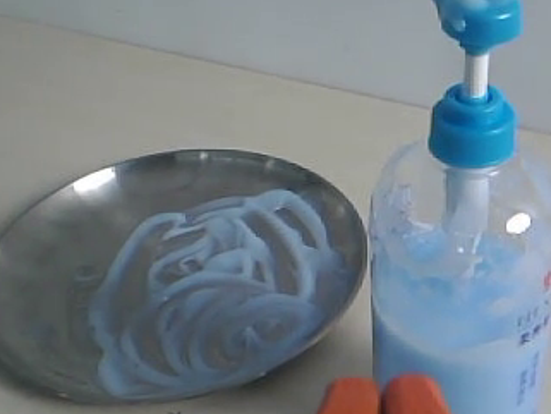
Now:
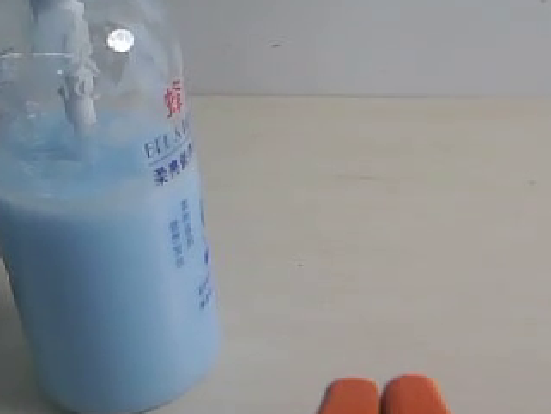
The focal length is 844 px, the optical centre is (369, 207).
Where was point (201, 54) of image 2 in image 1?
[549, 95]
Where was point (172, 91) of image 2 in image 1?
out of view
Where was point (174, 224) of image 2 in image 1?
[524, 372]
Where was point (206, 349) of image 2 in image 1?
out of view
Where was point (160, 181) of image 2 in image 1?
[523, 342]
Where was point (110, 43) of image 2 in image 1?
[508, 227]
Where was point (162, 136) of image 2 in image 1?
[534, 309]
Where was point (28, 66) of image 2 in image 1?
[436, 240]
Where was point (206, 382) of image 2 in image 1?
out of view
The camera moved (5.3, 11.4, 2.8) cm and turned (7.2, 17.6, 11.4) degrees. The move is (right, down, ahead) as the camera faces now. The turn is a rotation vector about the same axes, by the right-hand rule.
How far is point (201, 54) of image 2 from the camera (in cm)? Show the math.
Match in image 1: (549, 95)
Lens distortion: small
With the camera's turn undone = (549, 95) rotated by (-7.2, -17.6, -11.4) degrees = (273, 196)
Shift in y = 196 - 54 = 142 px
Pixels from centre = 196 - 207 = -11 px
Depth = (focal length * move down - pixels from centre * move ahead) / shift = (844 * 11.4 - (-11) * 2.8) / 142 = (9621.6 - (-30.8)) / 142 = 9652.4 / 142 = 68.0 cm
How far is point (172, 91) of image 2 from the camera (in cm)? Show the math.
Match in image 1: out of view, so can't triangulate
Depth by eye ≈ 33.8 cm
